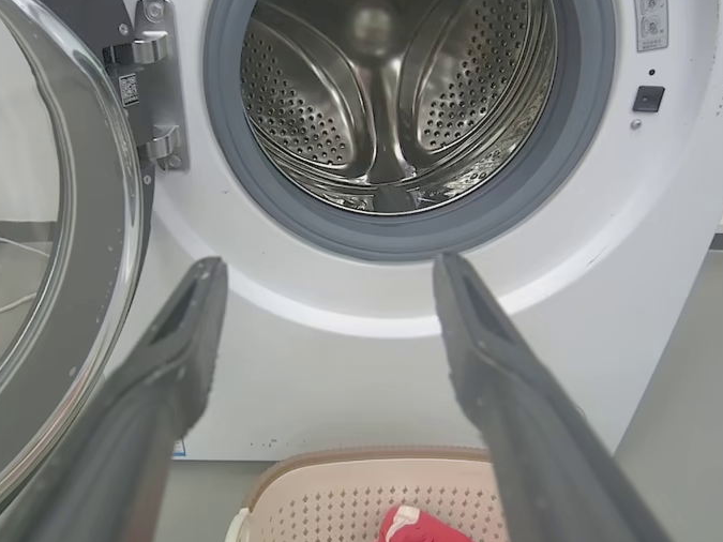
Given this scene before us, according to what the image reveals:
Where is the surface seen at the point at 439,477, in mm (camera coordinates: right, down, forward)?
(78, 209, 555)

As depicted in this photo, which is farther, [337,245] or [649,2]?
[337,245]

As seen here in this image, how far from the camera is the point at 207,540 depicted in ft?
1.974

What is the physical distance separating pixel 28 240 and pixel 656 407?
84.1 cm

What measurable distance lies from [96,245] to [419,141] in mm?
617

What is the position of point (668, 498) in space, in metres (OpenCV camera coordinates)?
(0.378, 0.281, 0.676)

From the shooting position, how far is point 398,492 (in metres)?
0.559

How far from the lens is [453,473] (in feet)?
1.813

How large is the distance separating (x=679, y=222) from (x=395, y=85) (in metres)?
0.459

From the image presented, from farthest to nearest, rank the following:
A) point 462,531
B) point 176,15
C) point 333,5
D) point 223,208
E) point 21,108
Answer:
point 333,5 → point 462,531 → point 223,208 → point 176,15 → point 21,108

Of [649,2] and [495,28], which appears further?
[495,28]

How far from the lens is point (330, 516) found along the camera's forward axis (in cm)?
55.8

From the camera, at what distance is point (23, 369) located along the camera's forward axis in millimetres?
326

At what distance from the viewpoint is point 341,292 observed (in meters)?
0.543

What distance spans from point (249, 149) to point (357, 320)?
8.22 inches

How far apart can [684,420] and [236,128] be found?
756mm

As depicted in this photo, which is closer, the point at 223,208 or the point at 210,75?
the point at 210,75

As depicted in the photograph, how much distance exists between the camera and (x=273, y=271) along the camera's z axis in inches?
20.77

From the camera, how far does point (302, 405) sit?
0.605m

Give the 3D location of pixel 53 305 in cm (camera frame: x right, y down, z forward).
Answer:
(-20.3, 2.3, 33.9)

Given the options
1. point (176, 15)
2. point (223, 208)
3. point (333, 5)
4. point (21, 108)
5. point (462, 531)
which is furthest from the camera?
point (333, 5)

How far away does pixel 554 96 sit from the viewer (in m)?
0.470

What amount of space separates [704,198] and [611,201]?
7.9 cm
